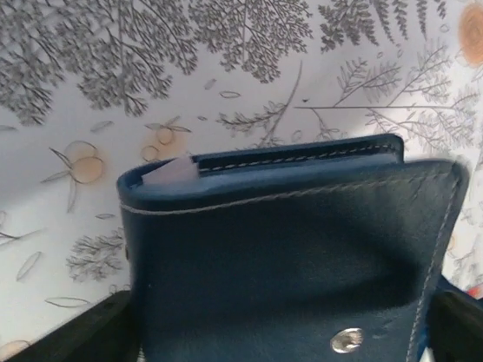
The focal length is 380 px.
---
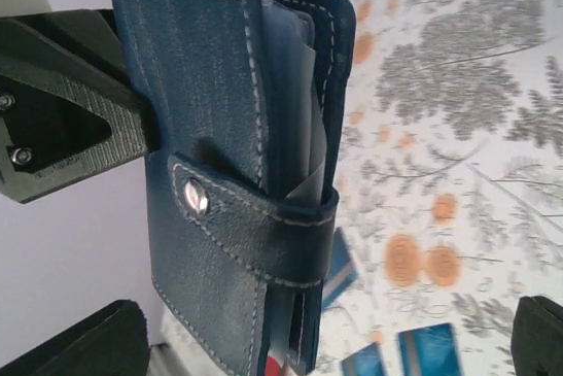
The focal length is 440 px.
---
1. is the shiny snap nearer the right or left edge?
Left
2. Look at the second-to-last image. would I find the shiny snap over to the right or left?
Right
